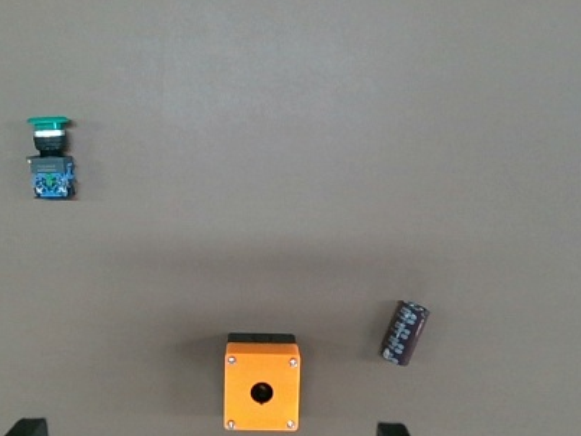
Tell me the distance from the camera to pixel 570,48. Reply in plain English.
The depth is 571 millimeters.
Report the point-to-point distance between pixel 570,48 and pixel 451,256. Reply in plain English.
About 235 millimeters apart.
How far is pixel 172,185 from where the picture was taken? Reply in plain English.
Approximately 562 millimeters.
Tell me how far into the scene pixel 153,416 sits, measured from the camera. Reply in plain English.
Roughly 593 millimeters from the viewpoint.
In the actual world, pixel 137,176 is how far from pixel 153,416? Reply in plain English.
It comes to 260 millimeters.
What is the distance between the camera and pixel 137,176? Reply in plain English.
559 millimeters, roughly.
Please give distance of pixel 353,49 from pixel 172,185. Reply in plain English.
Straight line: 225 millimeters.
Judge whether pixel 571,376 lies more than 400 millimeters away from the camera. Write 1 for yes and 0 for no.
1
